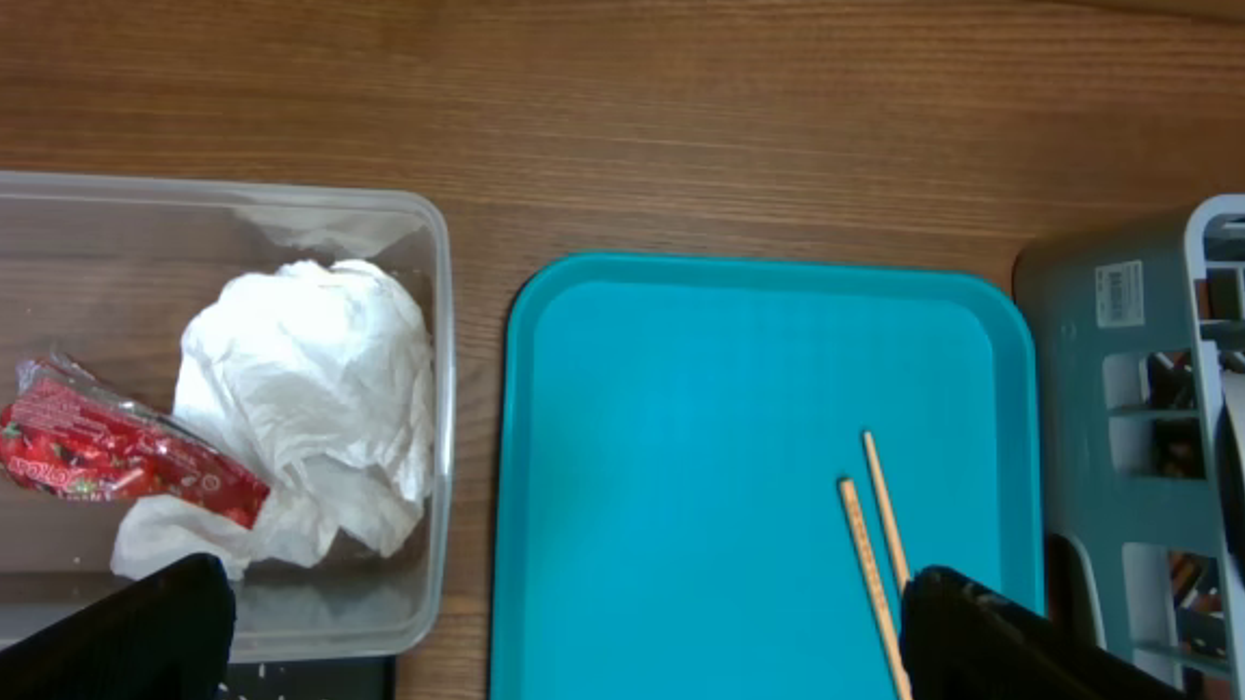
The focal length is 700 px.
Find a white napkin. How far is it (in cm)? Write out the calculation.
Pixel: (305, 368)
Opposite edges: (272, 277), (272, 556)
Size in the image = 556 − 277 = 279 px
Physical size ≈ 13.7 cm
Depth = focal length × physical size ÷ size in the image = 700 × 13.7 ÷ 279 = 34.4 cm
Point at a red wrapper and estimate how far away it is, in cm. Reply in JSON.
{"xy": [81, 443], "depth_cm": 32.4}
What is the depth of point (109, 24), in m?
0.380
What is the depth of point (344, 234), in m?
0.332
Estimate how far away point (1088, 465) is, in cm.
38.2
